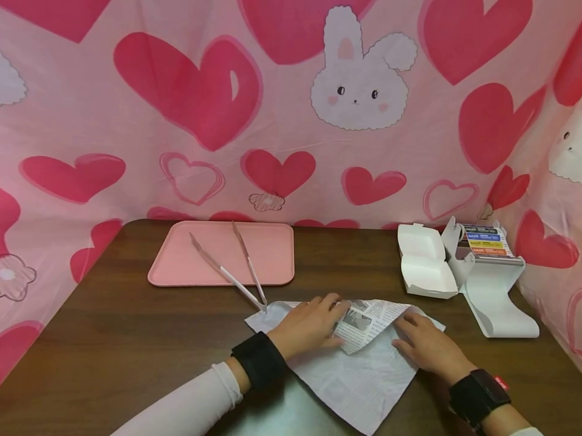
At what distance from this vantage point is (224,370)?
0.392 metres

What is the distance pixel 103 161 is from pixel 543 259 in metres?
0.953

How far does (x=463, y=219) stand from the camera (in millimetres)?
750

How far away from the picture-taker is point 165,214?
776 millimetres

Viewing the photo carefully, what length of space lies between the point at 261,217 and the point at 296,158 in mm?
230

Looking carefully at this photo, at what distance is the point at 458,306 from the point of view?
0.606 m

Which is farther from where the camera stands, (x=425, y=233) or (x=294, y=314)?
(x=425, y=233)

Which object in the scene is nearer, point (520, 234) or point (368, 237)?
point (520, 234)

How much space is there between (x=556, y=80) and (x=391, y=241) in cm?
54.1

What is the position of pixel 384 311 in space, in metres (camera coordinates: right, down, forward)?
(0.182, 0.203, 0.535)

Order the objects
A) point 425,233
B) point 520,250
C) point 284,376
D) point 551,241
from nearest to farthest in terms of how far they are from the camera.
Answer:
point 284,376
point 551,241
point 520,250
point 425,233

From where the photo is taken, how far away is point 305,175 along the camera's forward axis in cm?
64.3

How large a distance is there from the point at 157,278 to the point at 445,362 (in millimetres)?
566

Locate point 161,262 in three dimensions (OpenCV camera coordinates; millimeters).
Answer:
(-279, 108, 662)

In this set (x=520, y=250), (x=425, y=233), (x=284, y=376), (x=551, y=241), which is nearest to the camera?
(x=284, y=376)

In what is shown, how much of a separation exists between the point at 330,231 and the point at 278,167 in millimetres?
284

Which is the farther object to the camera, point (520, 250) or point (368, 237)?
point (368, 237)

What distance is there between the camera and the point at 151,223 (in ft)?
2.643

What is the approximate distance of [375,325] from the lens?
1.692 ft

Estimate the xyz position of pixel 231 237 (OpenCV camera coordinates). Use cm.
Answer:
(-14.4, 5.4, 72.7)

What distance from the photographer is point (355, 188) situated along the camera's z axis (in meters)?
0.674

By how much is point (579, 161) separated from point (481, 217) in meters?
0.320

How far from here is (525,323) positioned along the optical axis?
0.530 m
